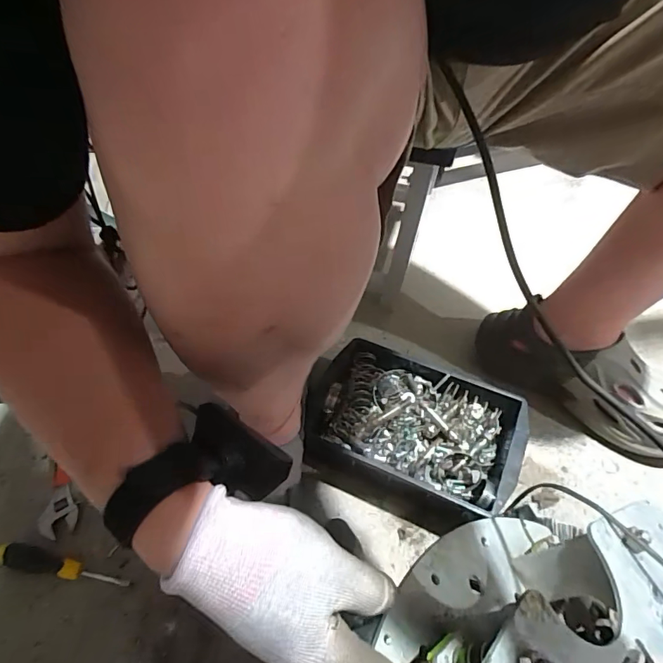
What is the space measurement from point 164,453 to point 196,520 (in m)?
0.045

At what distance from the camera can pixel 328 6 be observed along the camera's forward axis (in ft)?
0.470

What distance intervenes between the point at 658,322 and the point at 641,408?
0.261 metres

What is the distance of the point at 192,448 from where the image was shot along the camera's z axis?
0.240m

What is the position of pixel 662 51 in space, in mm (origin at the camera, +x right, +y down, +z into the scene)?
(250, -209, 414)

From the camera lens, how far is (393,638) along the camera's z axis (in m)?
0.252

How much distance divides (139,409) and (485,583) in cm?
27.9

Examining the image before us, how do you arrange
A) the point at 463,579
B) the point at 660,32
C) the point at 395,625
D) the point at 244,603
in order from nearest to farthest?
1. the point at 244,603
2. the point at 395,625
3. the point at 463,579
4. the point at 660,32

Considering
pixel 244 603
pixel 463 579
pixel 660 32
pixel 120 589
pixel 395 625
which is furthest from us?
pixel 120 589

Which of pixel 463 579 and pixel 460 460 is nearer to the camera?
pixel 463 579

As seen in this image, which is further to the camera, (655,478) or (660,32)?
(655,478)

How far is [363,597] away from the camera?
213 mm

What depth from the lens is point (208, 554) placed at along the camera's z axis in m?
0.194

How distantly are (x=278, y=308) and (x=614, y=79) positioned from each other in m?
0.376

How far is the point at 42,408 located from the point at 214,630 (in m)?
0.350

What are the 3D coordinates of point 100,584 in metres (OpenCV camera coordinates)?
(-0.278, 0.304, 0.470)

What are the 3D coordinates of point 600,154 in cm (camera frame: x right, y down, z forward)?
(25.1, -16.1, 49.0)

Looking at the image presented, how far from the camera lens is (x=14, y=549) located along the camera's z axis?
1.504 ft

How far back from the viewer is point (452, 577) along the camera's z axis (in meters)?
0.306

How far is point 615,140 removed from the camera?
1.568ft

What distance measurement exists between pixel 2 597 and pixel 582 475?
2.410 feet

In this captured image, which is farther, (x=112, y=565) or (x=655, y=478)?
(x=655, y=478)

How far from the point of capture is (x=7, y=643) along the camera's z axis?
1.334 ft
